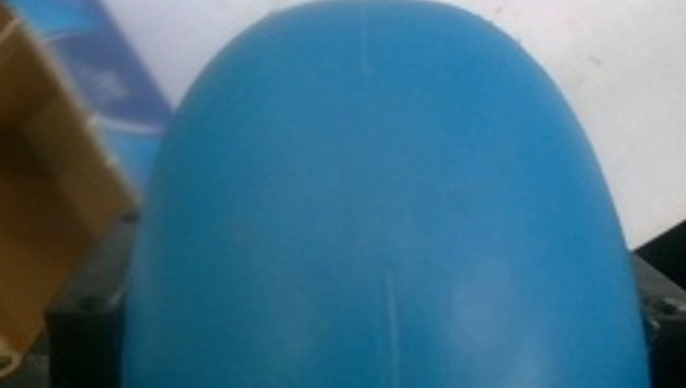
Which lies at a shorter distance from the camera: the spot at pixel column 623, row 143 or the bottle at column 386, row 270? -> the bottle at column 386, row 270
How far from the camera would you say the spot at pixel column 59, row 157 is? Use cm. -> approx. 39.9 centimeters
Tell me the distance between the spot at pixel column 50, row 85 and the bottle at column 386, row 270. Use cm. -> approx. 33.9 centimeters
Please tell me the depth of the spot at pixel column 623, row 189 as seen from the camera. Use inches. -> approx. 16.8 inches
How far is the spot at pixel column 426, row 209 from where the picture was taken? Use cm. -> approx. 6.9 centimeters
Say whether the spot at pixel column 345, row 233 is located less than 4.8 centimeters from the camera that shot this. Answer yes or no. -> no
